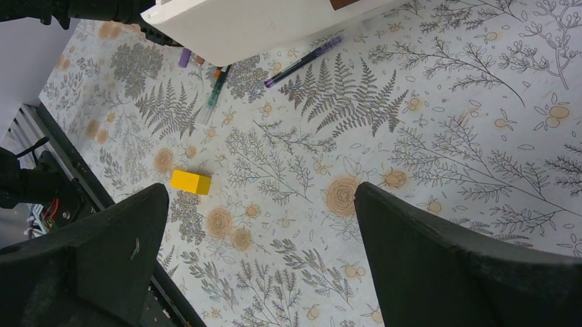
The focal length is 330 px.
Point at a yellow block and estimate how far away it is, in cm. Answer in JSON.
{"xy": [191, 182], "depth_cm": 44.0}
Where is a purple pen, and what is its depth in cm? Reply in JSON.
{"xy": [334, 42], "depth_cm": 40.7}
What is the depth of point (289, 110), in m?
0.419
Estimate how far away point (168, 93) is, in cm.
54.1
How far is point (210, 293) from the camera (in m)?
0.418
